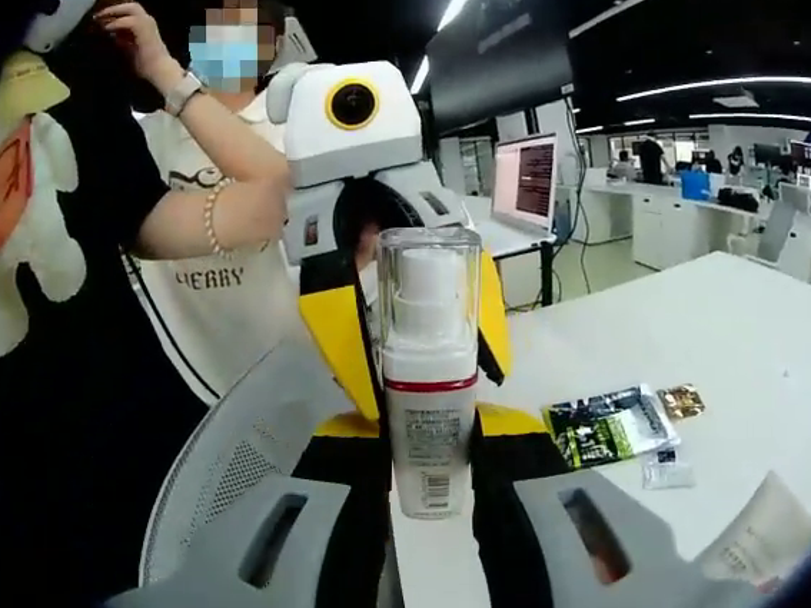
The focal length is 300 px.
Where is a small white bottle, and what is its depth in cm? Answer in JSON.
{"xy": [428, 265], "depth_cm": 7.6}
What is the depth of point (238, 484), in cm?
16.0
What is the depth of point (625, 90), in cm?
375.0
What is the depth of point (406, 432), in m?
0.085
